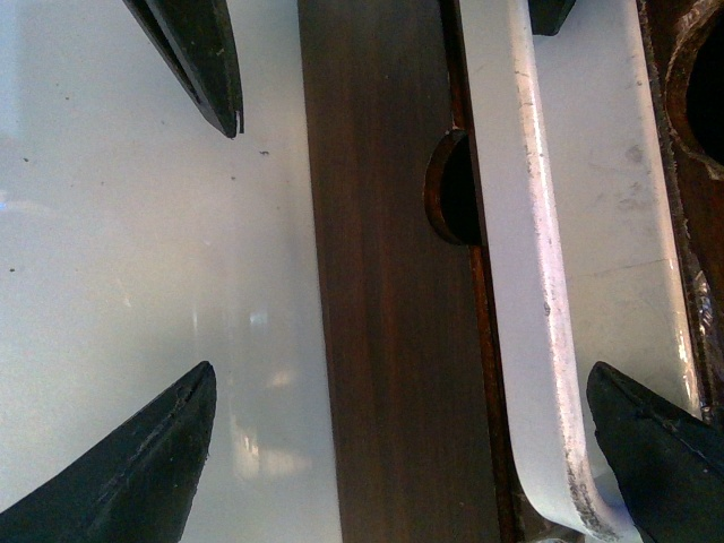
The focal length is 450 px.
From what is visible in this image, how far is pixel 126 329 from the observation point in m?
0.195

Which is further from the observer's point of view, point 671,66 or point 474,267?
point 474,267

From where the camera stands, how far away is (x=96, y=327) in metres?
0.189

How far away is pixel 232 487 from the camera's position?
0.208 meters

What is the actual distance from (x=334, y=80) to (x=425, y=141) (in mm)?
90

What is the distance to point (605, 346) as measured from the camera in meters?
0.103

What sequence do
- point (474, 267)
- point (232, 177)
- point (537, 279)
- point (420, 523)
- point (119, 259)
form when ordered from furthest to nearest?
point (232, 177) → point (119, 259) → point (420, 523) → point (474, 267) → point (537, 279)

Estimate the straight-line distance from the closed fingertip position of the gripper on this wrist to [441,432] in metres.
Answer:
0.063

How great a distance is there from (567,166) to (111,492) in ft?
0.374

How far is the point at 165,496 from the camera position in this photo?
0.079 metres

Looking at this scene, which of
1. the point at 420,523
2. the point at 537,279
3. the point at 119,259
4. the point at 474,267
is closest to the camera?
the point at 537,279

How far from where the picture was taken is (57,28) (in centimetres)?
19.7

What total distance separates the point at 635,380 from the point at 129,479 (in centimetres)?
10.1

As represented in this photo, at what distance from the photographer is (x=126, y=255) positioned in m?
0.199

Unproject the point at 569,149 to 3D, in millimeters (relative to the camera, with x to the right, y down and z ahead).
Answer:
(51, -31, 110)

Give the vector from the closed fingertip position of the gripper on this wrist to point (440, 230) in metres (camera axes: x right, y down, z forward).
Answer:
(0.018, -0.038, 0.049)

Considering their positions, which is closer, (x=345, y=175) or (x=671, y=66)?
(x=671, y=66)

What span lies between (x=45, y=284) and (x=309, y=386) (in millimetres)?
127

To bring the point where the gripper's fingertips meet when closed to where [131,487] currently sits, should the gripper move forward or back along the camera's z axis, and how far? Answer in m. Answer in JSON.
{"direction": "back", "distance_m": 0.031}

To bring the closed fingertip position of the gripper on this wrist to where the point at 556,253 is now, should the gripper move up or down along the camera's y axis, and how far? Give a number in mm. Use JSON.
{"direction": "up", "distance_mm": 27}

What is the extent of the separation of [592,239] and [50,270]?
198 millimetres

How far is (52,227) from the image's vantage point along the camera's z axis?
18.6cm

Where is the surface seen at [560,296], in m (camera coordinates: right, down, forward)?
(0.038, 0.004, 0.085)

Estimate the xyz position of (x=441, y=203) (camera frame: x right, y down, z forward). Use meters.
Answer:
(0.026, -0.024, 0.149)

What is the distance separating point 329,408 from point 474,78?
185 millimetres

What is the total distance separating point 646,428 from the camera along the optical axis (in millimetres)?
83
